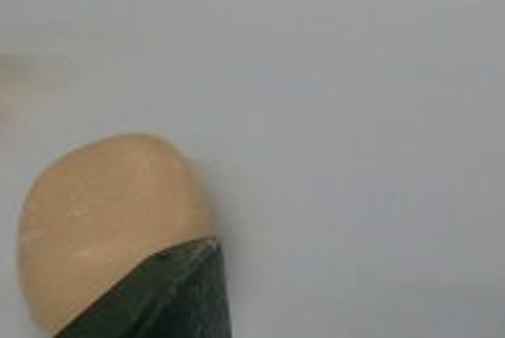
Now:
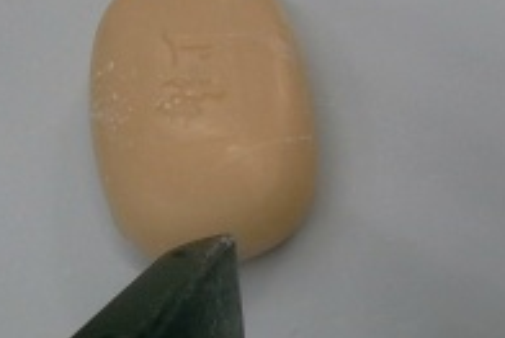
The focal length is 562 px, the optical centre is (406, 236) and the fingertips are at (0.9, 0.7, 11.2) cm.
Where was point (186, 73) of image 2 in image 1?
[94, 191]
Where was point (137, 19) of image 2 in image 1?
[58, 172]
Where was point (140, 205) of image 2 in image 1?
[50, 290]
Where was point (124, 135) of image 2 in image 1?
[41, 243]
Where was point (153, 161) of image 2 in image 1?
[63, 254]
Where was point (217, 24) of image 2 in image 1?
[121, 159]
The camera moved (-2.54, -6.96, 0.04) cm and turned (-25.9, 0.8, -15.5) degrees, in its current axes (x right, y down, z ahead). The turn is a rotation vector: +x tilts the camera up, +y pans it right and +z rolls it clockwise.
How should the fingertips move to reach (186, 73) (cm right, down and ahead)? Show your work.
Same point in image 1: (94, 191)
Lens distortion: small
Without the rotation = (94, 191) rotated by (25.9, -0.8, 15.5) degrees = (87, -203)
Shift in y = -203 - 73 = -276 px
Pixels from centre = -203 - 236 = -439 px
Depth = (focal length * move down - pixels from centre * move ahead) / shift = (562 * (-6.96) - (-439) * 0.04) / (-276) = (-3911.52 - (-17.56)) / (-276) = -3893.96 / (-276) = 14.1 cm
Right of the camera = (x - centre x) * depth / focal length = (186 - 406) * 14.1 / 562 = -5.5 cm
Down from the camera = (y - centre y) * depth / focal length = (73 - 236) * 14.1 / 562 = -4.1 cm
Offset = (right, down, depth) - fingertips = (-5.5, -4.1, 14.1) - (0.9, 0.7, 11.2) = (-6.4, -4.8, 2.9) cm
Would closing now pinch that exact spot? no
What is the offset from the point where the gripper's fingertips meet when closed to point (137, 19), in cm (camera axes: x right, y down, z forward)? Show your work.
Same point in image 1: (58, 172)
Lens distortion: small
Without the rotation = (58, 172) rotated by (25.9, -0.8, 15.5) degrees = (43, -245)
Shift in y = -245 - 19 = -264 px
Pixels from centre = -245 - 236 = -481 px
Depth = (focal length * move down - pixels from centre * move ahead) / shift = (562 * (-6.96) - (-481) * 0.04) / (-264) = (-3911.52 - (-19.24)) / (-264) = -3892.28 / (-264) = 14.7 cm
Right of the camera = (x - centre x) * depth / focal length = (137 - 406) * 14.7 / 562 = -7.0 cm
Down from the camera = (y - centre y) * depth / focal length = (19 - 236) * 14.7 / 562 = -5.7 cm
Offset = (right, down, depth) - fingertips = (-7.0, -5.7, 14.7) - (0.9, 0.7, 11.2) = (-7.9, -6.4, 3.5) cm
Would closing now pinch that exact spot? no
